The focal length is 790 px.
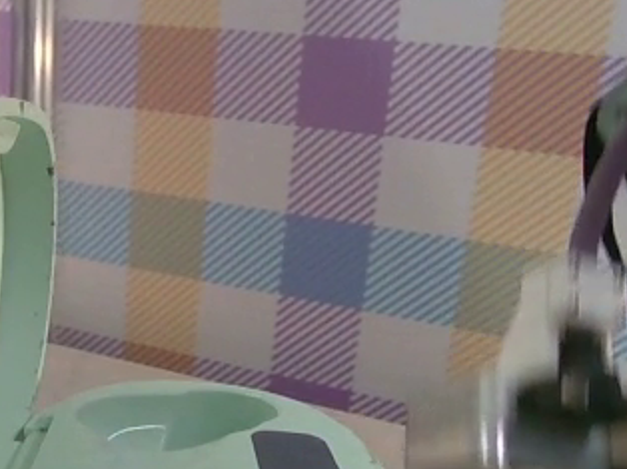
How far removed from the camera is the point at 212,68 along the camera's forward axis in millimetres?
793

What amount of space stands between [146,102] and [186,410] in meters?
0.758

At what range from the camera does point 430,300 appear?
2.581 feet

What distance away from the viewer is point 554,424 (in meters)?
0.200

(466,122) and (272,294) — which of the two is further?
(272,294)

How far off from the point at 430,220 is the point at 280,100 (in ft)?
0.611

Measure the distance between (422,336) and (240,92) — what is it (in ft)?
0.991

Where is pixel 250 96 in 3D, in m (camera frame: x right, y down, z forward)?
(-0.065, -0.138, 0.790)

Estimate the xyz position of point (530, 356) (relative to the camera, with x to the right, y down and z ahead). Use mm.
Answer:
(53, 30, 204)

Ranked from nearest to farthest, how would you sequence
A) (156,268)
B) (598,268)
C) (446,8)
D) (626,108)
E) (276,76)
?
(598,268)
(626,108)
(446,8)
(276,76)
(156,268)

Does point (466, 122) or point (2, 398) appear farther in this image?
point (466, 122)

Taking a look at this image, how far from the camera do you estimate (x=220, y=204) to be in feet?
2.693

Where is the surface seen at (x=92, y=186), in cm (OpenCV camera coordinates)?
(-24.7, -5.4, 85.4)

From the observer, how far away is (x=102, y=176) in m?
0.848

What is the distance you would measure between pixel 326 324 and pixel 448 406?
60.5 cm

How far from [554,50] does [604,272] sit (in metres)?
0.551

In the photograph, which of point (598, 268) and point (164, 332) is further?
point (164, 332)

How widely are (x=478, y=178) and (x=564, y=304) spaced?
55.8cm

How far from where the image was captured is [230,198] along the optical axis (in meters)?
0.817

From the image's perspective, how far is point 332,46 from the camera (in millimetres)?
760

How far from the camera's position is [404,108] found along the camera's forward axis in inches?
29.79

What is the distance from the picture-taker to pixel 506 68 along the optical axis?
72.8cm

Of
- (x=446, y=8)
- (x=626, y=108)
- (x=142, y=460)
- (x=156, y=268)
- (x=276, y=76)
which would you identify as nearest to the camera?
(x=142, y=460)
